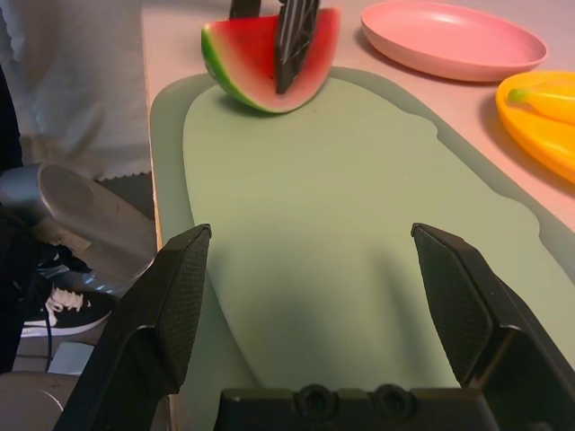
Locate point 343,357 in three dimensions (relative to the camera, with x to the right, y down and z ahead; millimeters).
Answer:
(24, 57, 142)

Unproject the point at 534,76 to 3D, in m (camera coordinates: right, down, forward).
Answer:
(0.217, -0.120, 0.303)

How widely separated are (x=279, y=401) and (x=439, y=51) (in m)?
0.404

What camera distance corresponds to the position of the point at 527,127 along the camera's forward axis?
0.275 m

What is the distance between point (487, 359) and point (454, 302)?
1.8 cm

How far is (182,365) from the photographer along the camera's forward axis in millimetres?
93

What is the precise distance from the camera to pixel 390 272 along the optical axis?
0.569 feet

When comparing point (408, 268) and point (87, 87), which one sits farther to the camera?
point (87, 87)

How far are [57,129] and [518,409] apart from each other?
1.309 metres

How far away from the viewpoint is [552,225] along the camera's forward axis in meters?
0.199

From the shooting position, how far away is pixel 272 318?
0.153 meters

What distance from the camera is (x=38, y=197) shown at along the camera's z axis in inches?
12.95

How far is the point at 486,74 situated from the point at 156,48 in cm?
31.5

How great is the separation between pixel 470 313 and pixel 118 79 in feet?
3.952

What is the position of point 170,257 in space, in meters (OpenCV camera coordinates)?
(-0.032, 0.012, 0.100)

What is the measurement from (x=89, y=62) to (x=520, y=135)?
112.7 centimetres

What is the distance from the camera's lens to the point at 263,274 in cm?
16.8

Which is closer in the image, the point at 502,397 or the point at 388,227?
the point at 502,397

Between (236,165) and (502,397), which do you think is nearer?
(502,397)

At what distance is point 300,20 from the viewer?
0.240 meters

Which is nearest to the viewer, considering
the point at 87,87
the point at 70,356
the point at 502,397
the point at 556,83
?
the point at 502,397

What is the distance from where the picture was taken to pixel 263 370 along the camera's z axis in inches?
5.42

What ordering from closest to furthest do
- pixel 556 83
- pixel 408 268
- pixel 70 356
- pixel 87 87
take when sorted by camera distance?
1. pixel 408 268
2. pixel 556 83
3. pixel 70 356
4. pixel 87 87
